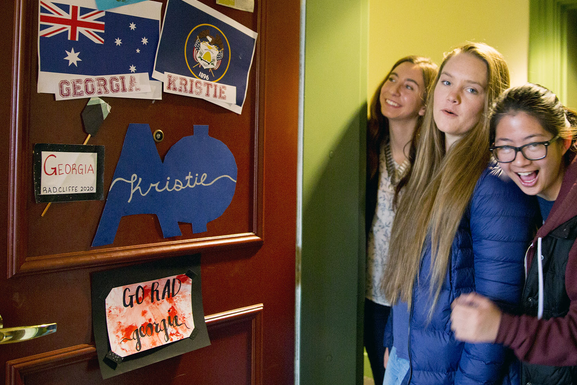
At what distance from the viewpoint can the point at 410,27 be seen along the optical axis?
10.8ft

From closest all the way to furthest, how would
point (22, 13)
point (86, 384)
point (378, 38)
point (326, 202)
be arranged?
point (22, 13) < point (86, 384) < point (326, 202) < point (378, 38)

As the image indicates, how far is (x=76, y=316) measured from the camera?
1.12 m

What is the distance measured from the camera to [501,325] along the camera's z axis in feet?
3.77

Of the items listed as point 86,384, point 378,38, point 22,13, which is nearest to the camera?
point 22,13

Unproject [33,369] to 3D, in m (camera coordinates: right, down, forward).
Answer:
(-0.46, 0.32, 1.08)

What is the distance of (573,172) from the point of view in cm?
112

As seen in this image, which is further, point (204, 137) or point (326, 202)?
point (326, 202)

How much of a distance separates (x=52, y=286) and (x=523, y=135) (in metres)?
1.06

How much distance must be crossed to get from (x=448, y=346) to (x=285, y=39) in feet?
2.94

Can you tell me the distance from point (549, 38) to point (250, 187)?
2.21 m

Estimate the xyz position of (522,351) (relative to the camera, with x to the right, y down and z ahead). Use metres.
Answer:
(0.52, 0.35, 1.13)

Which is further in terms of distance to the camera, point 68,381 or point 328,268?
point 328,268

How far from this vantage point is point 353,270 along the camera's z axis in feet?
5.56

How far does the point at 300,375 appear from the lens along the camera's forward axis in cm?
154

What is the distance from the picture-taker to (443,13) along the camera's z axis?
3.09 m

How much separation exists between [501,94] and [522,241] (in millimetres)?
397

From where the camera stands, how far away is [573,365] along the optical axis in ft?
3.61

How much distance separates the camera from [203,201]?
49.8 inches

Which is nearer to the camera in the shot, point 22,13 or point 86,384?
point 22,13

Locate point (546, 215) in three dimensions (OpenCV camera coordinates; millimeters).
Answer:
(662, 62, 1272)

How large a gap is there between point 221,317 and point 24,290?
17.3 inches

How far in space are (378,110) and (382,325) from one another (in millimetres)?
806
